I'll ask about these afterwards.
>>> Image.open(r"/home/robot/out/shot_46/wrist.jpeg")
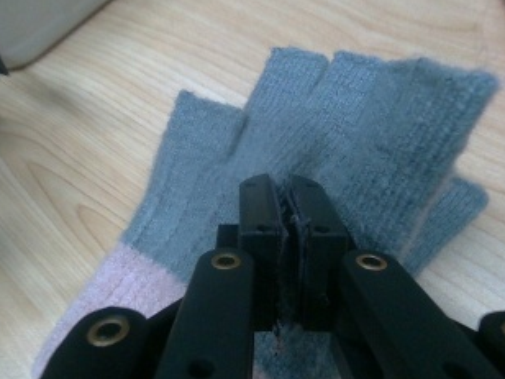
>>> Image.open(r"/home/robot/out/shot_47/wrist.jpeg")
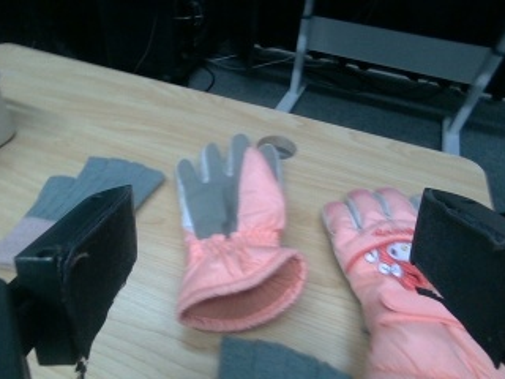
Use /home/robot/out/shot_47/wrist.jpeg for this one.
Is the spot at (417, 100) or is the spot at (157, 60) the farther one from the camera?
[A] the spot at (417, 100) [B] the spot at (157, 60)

[A] the spot at (417, 100)

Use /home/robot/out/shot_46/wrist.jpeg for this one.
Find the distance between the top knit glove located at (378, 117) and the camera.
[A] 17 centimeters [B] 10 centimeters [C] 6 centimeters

[B] 10 centimeters

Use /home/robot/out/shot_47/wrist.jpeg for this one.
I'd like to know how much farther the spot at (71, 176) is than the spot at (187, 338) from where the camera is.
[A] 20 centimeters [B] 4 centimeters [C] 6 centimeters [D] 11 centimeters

[D] 11 centimeters

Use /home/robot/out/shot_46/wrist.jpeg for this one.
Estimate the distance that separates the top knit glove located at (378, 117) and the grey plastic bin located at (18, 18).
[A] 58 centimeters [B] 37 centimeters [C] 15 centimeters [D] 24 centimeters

[D] 24 centimeters

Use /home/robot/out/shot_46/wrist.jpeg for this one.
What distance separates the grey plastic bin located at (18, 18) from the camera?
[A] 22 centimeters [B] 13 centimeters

[A] 22 centimeters

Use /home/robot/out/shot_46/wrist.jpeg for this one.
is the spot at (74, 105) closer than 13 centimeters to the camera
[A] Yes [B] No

[B] No

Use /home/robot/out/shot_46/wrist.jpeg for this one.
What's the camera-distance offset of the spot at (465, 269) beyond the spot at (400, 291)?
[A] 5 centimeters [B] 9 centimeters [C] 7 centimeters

[B] 9 centimeters

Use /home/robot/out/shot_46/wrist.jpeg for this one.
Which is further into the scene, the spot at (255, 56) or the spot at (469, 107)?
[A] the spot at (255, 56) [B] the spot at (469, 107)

[A] the spot at (255, 56)

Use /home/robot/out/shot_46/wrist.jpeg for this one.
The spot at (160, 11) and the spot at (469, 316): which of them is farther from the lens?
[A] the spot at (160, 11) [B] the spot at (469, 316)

[A] the spot at (160, 11)

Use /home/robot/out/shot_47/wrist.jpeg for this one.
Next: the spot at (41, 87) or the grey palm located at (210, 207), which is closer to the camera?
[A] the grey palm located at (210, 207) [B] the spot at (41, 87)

[A] the grey palm located at (210, 207)

